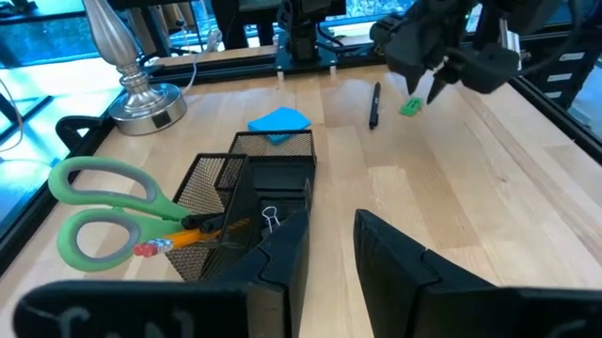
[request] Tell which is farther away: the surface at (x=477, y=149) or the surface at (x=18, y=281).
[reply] surface at (x=477, y=149)
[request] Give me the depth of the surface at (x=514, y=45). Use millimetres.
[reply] 543
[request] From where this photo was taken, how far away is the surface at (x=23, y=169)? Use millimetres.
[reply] 2012
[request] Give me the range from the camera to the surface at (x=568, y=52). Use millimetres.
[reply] 603
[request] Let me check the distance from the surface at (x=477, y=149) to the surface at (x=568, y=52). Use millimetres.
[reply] 409
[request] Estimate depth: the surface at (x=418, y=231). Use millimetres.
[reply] 326
